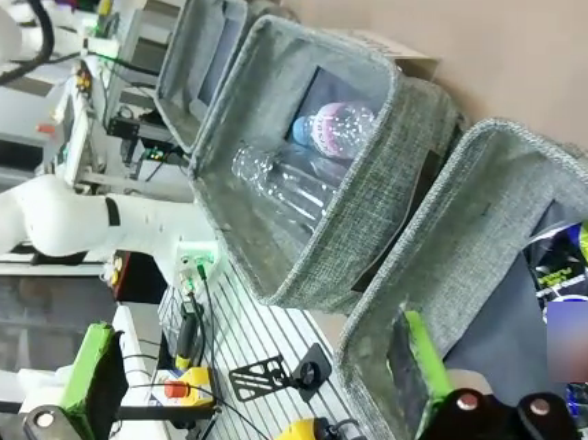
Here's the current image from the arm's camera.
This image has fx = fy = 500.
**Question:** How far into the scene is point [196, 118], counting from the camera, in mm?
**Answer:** 857 millimeters

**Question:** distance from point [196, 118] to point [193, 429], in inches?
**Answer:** 25.1 inches

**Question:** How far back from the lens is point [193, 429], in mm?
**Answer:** 973 millimeters

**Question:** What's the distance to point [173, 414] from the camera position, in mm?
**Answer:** 733 millimeters

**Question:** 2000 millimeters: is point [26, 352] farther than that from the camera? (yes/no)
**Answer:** Yes

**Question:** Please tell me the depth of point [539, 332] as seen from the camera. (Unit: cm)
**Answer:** 31.8 centimeters

